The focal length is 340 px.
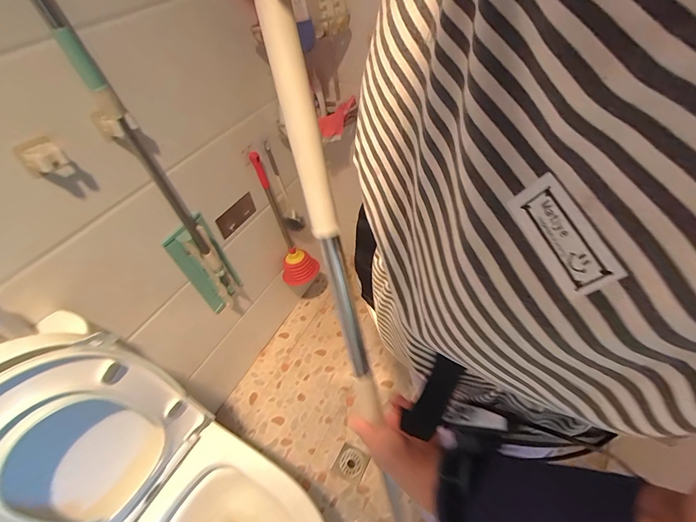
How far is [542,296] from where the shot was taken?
14.5 cm

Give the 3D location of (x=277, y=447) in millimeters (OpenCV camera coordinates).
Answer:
(-247, 651, 1186)

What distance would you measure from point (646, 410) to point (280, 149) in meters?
1.185

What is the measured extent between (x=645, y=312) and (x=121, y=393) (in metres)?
0.767

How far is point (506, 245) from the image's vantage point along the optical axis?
0.157 metres

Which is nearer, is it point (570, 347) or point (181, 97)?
point (570, 347)

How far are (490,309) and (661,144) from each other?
0.090 metres

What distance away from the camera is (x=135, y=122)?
68.8 centimetres

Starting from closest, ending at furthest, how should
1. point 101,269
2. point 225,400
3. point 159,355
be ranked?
point 101,269 → point 159,355 → point 225,400

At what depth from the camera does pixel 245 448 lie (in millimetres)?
864

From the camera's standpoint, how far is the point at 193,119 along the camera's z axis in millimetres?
870

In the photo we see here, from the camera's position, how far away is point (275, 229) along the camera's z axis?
1.307 meters

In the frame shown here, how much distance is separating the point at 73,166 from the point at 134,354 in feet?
1.210

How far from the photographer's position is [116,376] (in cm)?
61.2

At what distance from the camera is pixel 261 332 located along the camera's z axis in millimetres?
1427

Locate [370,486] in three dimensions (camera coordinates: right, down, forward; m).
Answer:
(0.074, 0.725, 1.093)

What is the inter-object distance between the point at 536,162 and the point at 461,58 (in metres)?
0.071

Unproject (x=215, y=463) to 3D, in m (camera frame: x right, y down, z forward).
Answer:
(-0.326, 0.497, 0.835)

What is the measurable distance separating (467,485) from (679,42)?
0.330 m

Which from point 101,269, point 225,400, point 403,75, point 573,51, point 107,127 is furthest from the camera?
point 225,400

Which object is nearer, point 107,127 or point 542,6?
point 542,6

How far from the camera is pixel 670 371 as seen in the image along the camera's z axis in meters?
0.124

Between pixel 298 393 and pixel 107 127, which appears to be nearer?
pixel 107 127
